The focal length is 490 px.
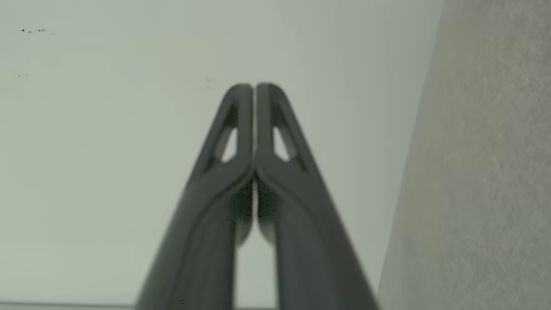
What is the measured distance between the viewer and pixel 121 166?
65.2cm

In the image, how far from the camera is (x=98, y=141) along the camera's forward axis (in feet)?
2.040

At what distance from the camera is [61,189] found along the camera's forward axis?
26.62 inches

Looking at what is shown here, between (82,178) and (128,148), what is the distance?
9.0 centimetres

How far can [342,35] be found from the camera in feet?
1.782

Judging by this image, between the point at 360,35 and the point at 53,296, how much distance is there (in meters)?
0.634

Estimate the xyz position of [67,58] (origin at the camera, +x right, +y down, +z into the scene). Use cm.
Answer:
(-24.5, -11.2, 54.7)

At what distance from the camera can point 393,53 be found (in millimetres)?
574

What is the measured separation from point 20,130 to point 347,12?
437 millimetres

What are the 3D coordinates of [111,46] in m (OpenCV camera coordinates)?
(-0.190, -0.124, 0.538)

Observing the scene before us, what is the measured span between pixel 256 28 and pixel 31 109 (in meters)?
0.306

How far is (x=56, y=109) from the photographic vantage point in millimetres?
591

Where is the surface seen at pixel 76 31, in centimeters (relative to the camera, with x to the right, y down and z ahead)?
(-22.8, -13.9, 52.7)

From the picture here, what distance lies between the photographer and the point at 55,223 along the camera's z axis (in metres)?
0.716

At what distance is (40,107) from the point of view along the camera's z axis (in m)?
0.589

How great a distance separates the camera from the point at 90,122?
1.979 feet
